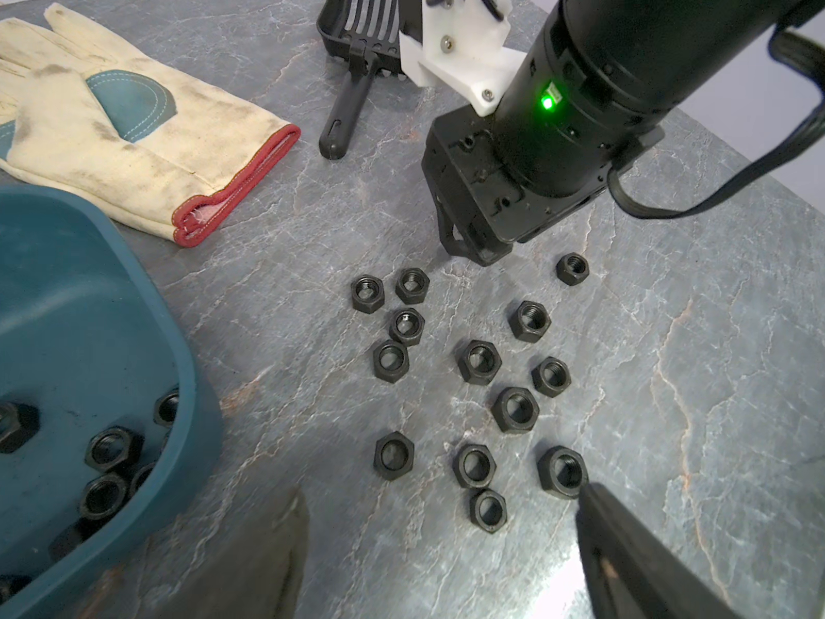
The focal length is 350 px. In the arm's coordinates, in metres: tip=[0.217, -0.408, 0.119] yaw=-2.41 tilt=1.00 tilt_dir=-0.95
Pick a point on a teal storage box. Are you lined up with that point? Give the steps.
Teal storage box: pixel (61, 336)
Spot straight below the gripper: (404, 510)
Error right in the image ≈ -0.193 m
Error up in the image ≈ 0.077 m
Image right, in the arm's axes = (cos(yaw), sin(yaw)) = (cos(-2.41), sin(-2.41)) = (-0.744, -0.668)
Image up, in the arm's axes = (-sin(yaw), cos(yaw)) = (0.668, -0.744)
Move = error right × image right + error up × image up = -0.193 × (-0.744, -0.668) + 0.077 × (0.668, -0.744) = (0.195, 0.072) m
Target = tip + move = (0.217, -0.408) + (0.195, 0.072) = (0.412, -0.336) m
Distance to move = √(0.195² + 0.072²) = 0.208 m
Lined up (within 0.02 m)? 0.208 ≥ 0.02, so no
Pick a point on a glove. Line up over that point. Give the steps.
Glove: pixel (92, 121)
Spot straight below the gripper: (404, 510)
Error right in the image ≈ -0.225 m
Error up in the image ≈ 0.216 m
Image right, in the arm's axes = (cos(yaw), sin(yaw)) = (cos(-2.41), sin(-2.41)) = (-0.744, -0.668)
Image up, in the arm's axes = (-sin(yaw), cos(yaw)) = (0.668, -0.744)
Move = error right × image right + error up × image up = -0.225 × (-0.744, -0.668) + 0.216 × (0.668, -0.744) = (0.312, -0.010) m
Target = tip + move = (0.217, -0.408) + (0.312, -0.010) = (0.529, -0.418) m
Distance to move = √(0.312² + (-0.010)²) = 0.312 m
Lined up already (within 0.02 m)? 0.312 ≥ 0.02, so no
